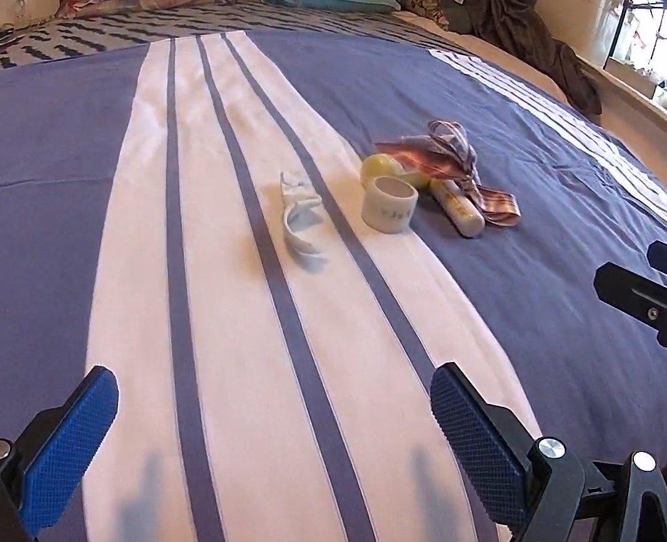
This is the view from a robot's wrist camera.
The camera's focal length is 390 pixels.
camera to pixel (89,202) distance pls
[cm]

22.9

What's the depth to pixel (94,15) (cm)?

93.1

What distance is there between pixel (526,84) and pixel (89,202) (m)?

0.976

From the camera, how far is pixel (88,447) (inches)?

3.1

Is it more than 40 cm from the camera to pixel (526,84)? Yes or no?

Yes

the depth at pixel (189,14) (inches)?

36.7

